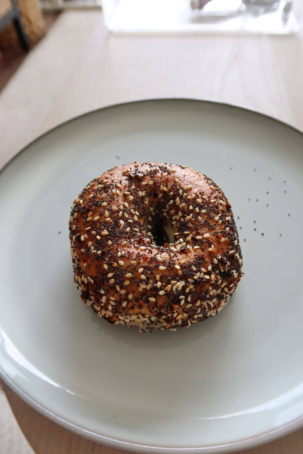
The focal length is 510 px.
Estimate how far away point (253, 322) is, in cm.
29.0
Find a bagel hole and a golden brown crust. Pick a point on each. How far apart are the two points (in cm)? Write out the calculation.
Bagel hole: at (162, 232), depth ≈ 32.5 cm
Golden brown crust: at (147, 263), depth ≈ 27.6 cm
Difference across the image ≈ 1.9 cm
Depth difference = 32.5 - 27.6 = 4.9 cm
Distance = sqrt(difference across the image^2 + depth difference^2) = sqrt(1.9^2 + 4.9^2) = 5.3 cm
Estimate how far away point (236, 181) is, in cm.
35.5
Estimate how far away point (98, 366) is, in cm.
27.5
